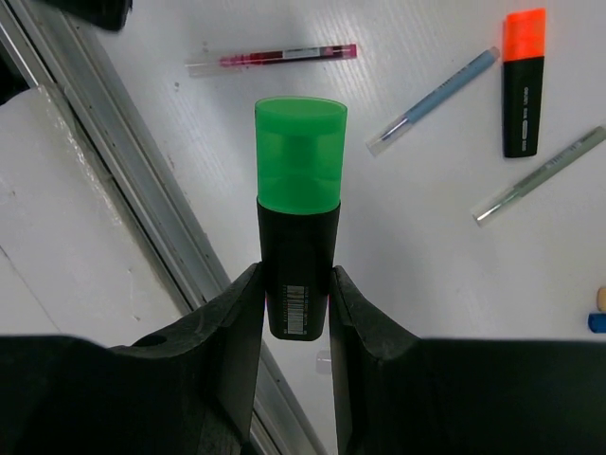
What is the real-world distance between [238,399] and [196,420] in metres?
0.03

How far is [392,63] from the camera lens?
0.29 m

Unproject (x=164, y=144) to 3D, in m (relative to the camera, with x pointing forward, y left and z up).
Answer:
(0.336, 0.133, 0.073)

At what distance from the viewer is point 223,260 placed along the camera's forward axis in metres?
0.36

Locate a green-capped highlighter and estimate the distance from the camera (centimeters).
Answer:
[299, 156], 10.3 centimeters

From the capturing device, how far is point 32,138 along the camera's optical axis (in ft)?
1.12

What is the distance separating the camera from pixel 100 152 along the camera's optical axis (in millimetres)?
347

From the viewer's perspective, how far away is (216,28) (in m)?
0.30

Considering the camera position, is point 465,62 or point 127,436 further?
point 465,62

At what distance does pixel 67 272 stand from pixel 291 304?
0.34m

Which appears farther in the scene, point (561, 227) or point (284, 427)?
point (284, 427)

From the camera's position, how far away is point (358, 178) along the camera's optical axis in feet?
1.06

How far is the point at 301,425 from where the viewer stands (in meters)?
0.41

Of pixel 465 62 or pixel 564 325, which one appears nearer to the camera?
pixel 465 62

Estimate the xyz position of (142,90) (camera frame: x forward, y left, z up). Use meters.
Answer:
(0.324, 0.148, 0.118)

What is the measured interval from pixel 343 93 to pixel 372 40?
0.04 metres

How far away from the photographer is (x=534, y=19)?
0.26m

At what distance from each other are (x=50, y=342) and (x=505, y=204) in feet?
1.11
